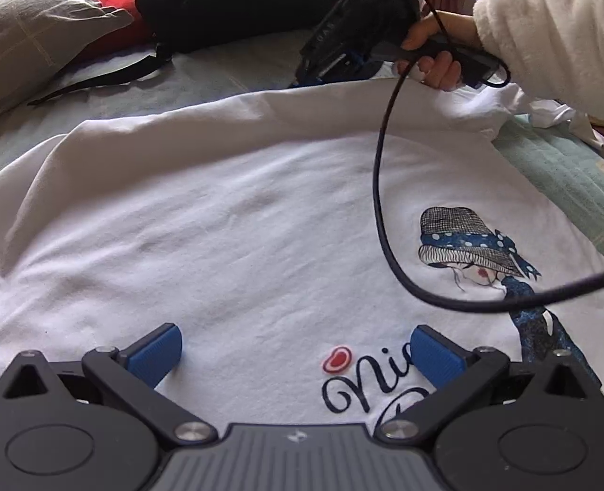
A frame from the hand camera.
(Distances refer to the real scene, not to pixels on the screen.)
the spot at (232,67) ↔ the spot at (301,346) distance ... 38.3 cm
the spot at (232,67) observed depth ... 40.6 cm
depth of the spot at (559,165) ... 30.0 cm
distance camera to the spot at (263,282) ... 17.3 cm
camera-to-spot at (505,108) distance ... 32.8 cm
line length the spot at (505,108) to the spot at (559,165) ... 8.8 cm
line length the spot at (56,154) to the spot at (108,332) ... 14.9 cm
